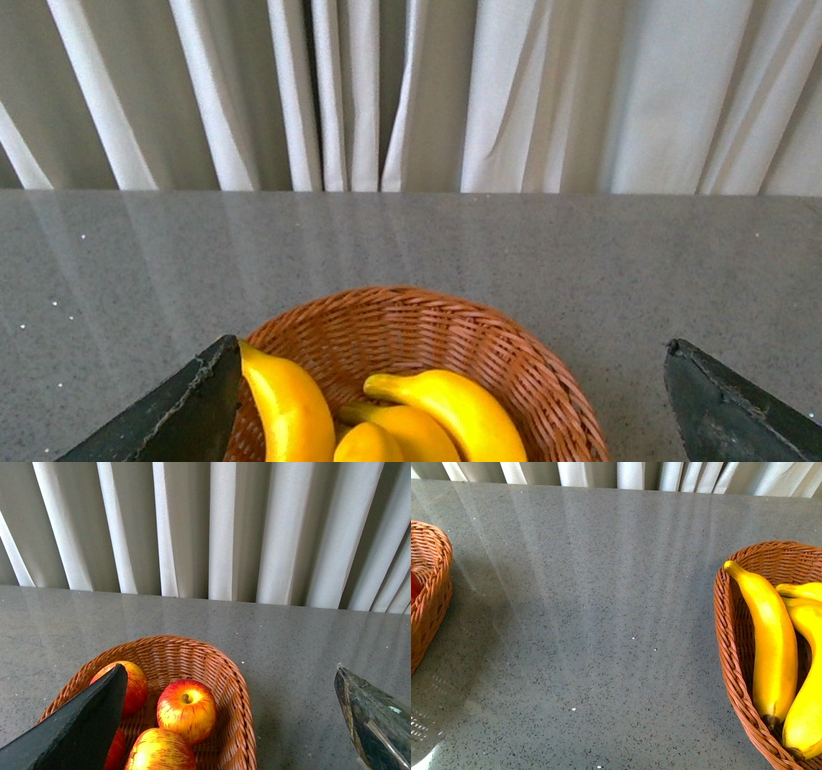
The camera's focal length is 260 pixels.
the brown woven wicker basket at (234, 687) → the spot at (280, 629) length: 28.8cm
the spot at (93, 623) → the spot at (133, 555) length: 19.5cm
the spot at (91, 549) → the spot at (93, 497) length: 12.9cm
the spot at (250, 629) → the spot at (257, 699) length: 20.1cm
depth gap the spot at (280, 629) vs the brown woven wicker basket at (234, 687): 24.8cm
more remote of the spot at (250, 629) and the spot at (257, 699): the spot at (250, 629)
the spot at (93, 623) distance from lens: 59.0cm
